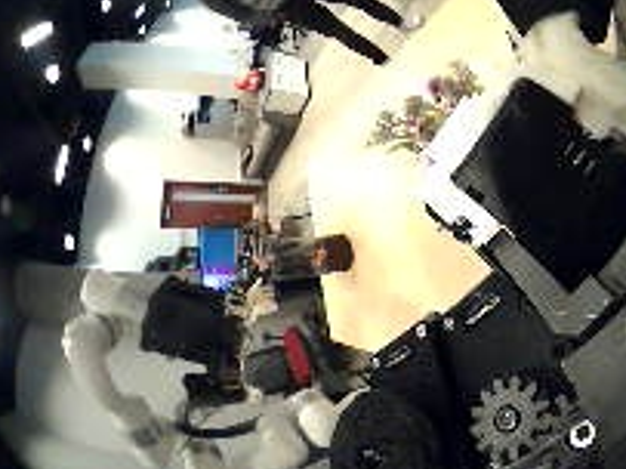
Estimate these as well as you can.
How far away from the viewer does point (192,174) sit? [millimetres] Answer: Roughly 4097 mm.
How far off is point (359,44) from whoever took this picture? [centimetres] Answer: Roughly 116.3 cm from the viewpoint.
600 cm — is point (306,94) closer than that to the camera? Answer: Yes
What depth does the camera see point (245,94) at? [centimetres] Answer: 314.5 cm.
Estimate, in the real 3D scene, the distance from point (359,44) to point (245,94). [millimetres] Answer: Close to 2576 mm.
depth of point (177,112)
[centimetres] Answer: The depth is 408.9 cm.
